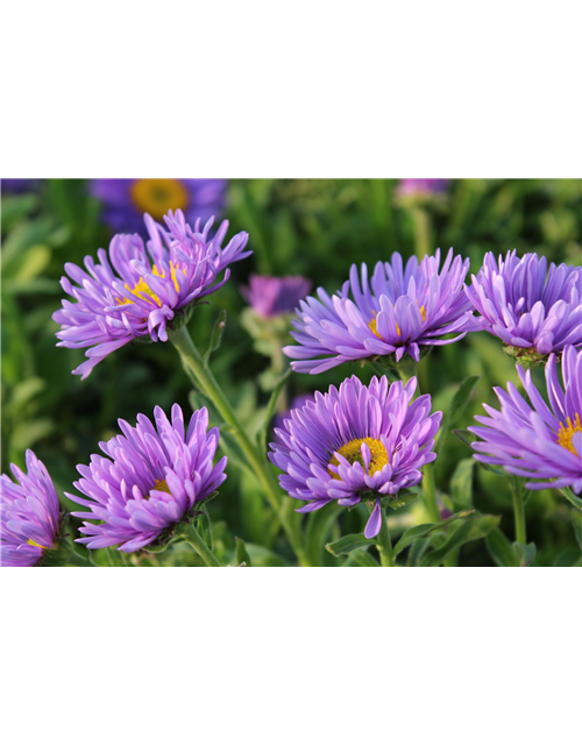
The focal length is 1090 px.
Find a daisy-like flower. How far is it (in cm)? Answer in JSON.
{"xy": [143, 286], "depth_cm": 22.8}
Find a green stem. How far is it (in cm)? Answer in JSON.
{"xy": [238, 430], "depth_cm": 24.5}
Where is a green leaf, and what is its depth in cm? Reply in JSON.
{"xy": [271, 411], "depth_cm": 24.8}
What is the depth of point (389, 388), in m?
0.210
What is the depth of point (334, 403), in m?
0.208
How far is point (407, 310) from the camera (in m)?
0.209
